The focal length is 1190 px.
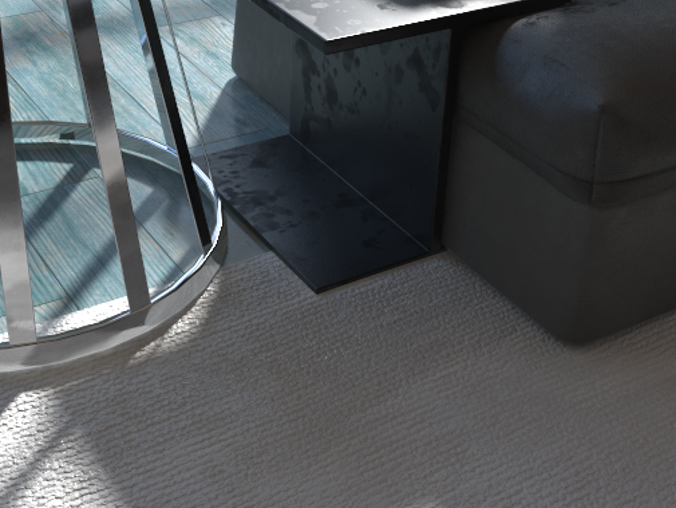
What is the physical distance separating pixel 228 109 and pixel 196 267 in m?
0.56

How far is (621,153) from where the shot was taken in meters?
1.46

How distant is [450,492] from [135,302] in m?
0.49

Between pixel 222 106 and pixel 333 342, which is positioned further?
pixel 222 106

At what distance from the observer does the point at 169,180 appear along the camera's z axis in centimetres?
194

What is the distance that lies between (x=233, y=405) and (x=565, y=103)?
22.0 inches

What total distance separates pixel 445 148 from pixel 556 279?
0.84ft

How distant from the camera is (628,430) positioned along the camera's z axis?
146 cm

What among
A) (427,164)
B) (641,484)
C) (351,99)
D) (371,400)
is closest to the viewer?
(641,484)

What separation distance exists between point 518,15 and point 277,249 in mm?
487

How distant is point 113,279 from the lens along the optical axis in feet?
5.59

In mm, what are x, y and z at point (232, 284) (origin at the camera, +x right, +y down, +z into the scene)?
(-149, 43, 1698)

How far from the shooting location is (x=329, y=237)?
1.79 meters

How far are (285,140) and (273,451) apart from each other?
751mm

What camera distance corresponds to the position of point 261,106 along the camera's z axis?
7.11 feet

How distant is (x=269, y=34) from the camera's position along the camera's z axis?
208 cm

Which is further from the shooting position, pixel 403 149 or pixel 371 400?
pixel 403 149

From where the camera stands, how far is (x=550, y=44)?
1.53m

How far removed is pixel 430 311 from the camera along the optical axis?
166 cm

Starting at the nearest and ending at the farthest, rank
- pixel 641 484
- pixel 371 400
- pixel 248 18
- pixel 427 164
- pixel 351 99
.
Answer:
pixel 641 484
pixel 371 400
pixel 427 164
pixel 351 99
pixel 248 18

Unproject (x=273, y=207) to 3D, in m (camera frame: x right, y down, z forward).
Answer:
(-0.10, -0.07, 1.85)

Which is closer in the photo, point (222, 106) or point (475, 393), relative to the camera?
point (475, 393)

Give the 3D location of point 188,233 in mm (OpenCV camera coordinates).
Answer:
(-225, -31, 1808)
